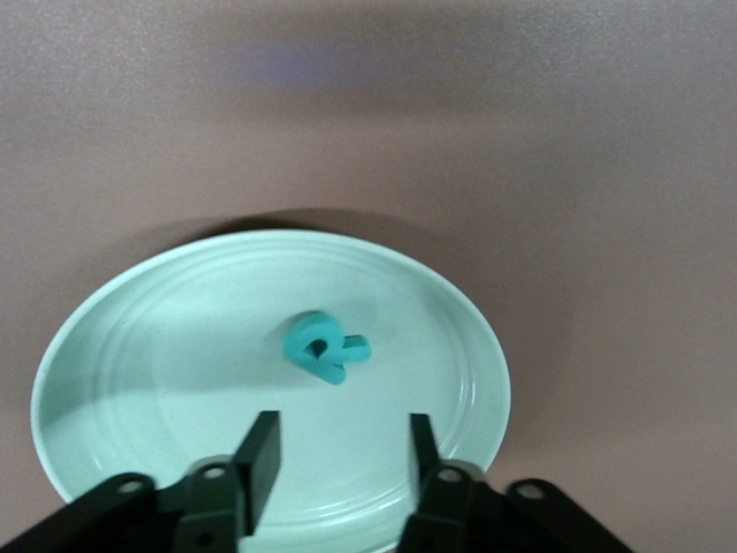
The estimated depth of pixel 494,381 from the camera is 19.9 cm.
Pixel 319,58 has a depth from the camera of 15.1 cm.
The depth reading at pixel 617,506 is 30.5 cm.
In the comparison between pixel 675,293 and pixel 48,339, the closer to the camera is pixel 48,339.
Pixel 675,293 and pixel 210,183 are 22.4 cm apart.
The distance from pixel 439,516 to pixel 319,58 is 14.2 cm.
